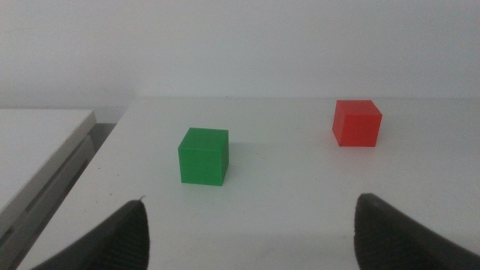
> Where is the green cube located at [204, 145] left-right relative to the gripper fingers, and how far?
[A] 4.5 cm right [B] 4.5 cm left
B
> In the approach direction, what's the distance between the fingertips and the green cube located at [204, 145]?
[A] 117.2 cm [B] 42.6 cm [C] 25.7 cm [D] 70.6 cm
C
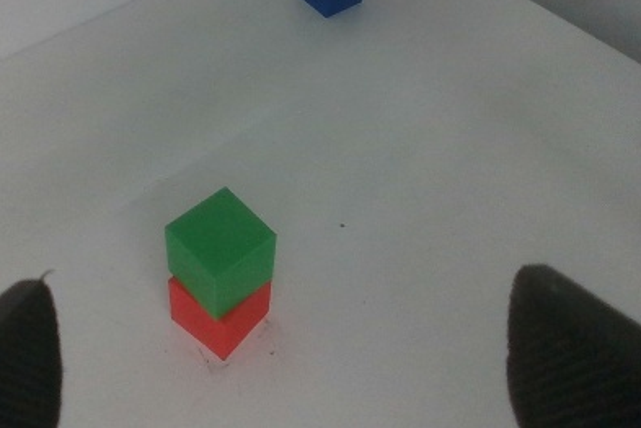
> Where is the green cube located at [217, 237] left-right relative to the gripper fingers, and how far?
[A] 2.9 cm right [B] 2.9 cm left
B
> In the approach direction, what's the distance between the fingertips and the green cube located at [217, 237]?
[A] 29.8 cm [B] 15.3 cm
A
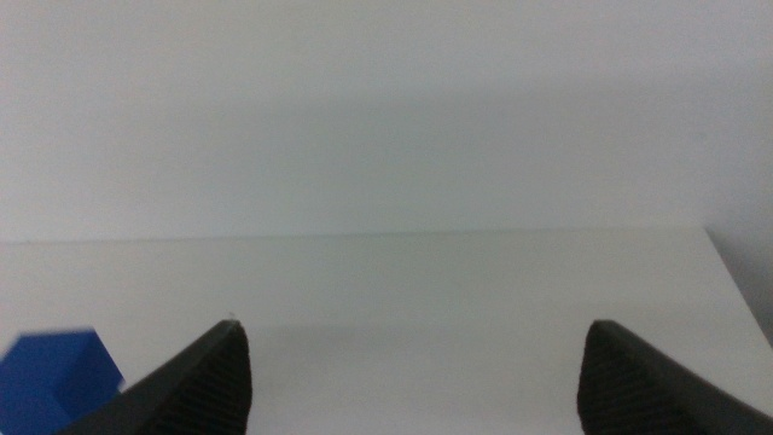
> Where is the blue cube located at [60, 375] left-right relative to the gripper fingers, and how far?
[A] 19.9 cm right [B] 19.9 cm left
B
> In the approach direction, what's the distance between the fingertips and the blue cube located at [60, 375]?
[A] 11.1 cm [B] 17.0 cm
B
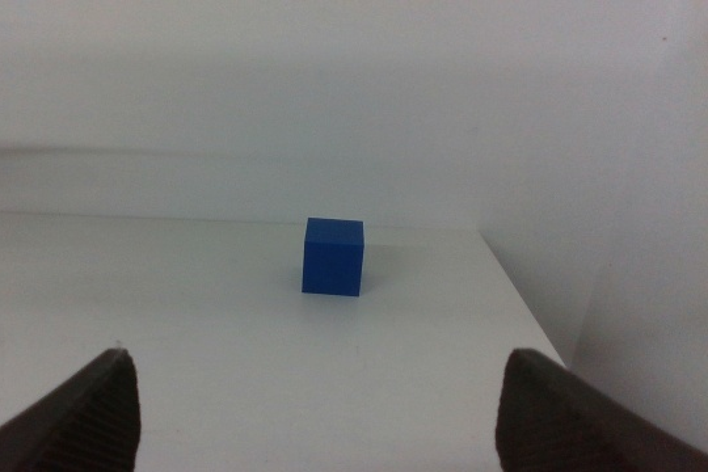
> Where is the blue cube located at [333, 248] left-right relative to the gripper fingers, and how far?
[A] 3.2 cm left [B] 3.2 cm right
B
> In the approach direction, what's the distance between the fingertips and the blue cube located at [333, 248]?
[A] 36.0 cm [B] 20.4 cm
A
